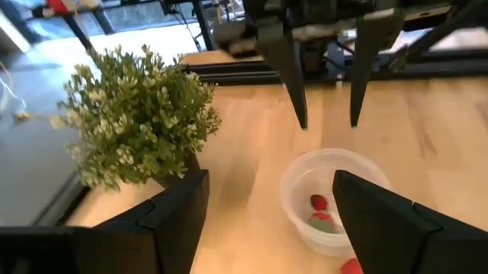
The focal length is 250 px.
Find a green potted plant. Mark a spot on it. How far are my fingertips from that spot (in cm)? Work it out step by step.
Where the fingertips would meet: at (269, 182), depth ~ 11.0 cm
Green potted plant: at (141, 114), depth ~ 25.4 cm
Forward = object depth - fingertip depth = 25.4 - 11.0 = 14.4 cm
Right of the fingertips ~ -11.8 cm
Down from the fingertips ~ -4.5 cm
Total distance = sqrt(forward**2 + right**2 + down**2) = sqrt(14.4**2 + (-11.8)**2 + (-4.5)**2) = 19.2 cm
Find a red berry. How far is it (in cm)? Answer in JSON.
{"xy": [319, 202], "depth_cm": 31.6}
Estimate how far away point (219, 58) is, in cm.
66.0
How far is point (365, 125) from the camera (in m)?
0.410
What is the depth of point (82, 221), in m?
0.390
